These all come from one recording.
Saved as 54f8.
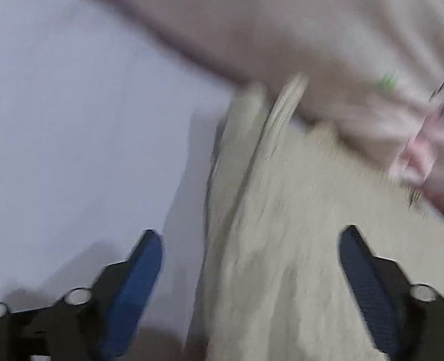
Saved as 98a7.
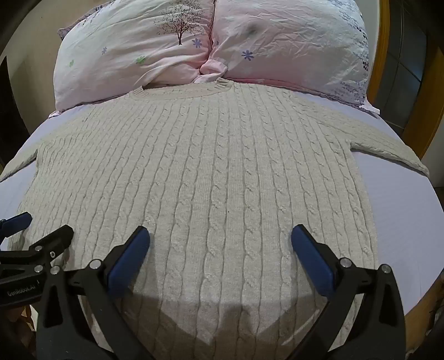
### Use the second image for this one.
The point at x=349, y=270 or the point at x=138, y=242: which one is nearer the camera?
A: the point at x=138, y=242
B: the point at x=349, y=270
B

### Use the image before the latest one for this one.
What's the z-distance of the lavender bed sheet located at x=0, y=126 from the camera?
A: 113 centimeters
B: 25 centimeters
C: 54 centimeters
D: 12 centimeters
D

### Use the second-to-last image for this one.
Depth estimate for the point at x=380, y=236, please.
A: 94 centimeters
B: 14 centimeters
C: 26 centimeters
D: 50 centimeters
C

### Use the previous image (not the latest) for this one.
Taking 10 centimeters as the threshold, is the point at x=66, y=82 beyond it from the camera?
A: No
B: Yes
B

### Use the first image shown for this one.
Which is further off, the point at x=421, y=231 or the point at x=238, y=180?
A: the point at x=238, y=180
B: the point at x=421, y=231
B

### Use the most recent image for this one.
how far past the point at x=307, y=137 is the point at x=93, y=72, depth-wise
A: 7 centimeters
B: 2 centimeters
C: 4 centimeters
A

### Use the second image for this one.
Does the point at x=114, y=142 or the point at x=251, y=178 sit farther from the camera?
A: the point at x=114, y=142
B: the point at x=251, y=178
A

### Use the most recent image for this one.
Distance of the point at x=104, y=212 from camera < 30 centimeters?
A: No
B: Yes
B

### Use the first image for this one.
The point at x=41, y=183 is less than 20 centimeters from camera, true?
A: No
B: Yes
B

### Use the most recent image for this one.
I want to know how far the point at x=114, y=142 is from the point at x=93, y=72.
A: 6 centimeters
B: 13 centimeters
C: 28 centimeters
C

